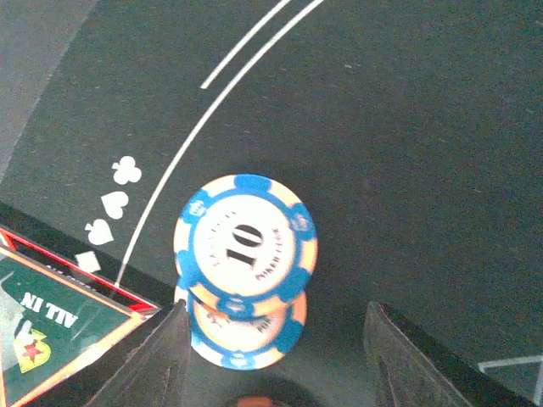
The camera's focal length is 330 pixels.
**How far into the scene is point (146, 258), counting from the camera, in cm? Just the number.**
10.5

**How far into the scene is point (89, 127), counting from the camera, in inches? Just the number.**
4.2

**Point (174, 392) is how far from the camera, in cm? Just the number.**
8.2

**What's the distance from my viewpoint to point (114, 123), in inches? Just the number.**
4.1

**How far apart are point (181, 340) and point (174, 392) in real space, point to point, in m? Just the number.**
0.012

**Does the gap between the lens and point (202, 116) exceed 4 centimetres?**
yes

